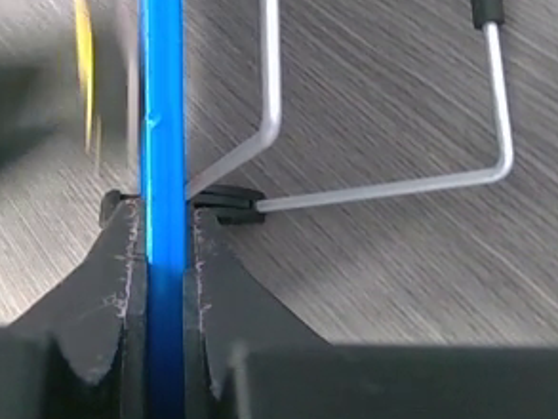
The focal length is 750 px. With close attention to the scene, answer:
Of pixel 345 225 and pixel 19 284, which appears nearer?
pixel 345 225

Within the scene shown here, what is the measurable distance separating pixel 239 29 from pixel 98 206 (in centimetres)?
10.7

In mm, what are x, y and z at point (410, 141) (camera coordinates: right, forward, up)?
(49, 289, 26)

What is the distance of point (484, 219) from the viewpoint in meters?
0.274

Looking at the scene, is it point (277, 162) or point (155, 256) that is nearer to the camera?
point (155, 256)

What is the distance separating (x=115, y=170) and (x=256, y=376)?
0.316m

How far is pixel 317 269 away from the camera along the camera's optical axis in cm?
29.8

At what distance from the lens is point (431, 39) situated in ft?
0.953

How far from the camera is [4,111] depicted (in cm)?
22.6

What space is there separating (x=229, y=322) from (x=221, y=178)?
0.763ft

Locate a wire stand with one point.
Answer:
(488, 44)

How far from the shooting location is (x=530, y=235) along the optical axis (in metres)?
0.267

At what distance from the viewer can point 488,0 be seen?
0.277 metres

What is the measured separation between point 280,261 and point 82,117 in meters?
0.106

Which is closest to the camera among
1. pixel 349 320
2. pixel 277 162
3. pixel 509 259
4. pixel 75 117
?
pixel 75 117

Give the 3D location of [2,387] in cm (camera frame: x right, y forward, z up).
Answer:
(-1.5, 4.1, -1.0)

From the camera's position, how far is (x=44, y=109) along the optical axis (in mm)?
233

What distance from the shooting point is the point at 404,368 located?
1.41 inches
